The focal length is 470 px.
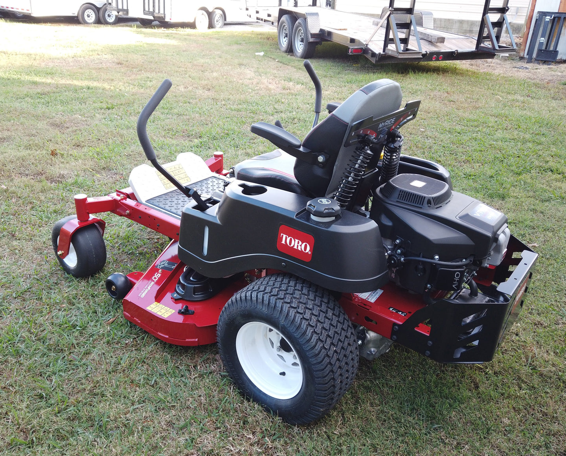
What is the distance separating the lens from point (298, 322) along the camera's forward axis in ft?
6.26

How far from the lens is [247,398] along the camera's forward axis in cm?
226

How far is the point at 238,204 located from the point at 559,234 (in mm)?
2864

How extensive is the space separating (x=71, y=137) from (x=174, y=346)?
3.61 meters

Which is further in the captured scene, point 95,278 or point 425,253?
point 95,278

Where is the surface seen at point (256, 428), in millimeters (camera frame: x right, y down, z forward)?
(-117, 896, 2125)

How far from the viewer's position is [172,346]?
2588 mm

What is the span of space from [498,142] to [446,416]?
4176mm

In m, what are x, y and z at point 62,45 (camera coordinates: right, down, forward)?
(-4.59, -3.80, 9.89)

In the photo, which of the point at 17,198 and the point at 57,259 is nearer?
the point at 57,259

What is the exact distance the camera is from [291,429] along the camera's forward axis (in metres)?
2.12

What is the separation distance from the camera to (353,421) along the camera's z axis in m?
2.18

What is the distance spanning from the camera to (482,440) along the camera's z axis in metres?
2.12

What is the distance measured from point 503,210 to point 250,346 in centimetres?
281

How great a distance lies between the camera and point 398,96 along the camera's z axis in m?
2.19

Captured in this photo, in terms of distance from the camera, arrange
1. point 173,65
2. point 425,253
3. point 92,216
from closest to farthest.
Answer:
point 425,253 < point 92,216 < point 173,65

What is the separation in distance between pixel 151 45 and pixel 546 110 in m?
8.08

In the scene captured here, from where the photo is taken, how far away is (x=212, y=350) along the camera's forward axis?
8.43 feet

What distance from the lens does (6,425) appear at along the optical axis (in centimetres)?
211

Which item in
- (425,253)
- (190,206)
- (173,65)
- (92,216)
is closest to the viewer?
(425,253)

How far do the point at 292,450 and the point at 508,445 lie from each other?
3.14ft

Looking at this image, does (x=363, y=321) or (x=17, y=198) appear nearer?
(x=363, y=321)

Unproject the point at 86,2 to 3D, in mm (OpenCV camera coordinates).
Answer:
(-5487, -6276, 13242)
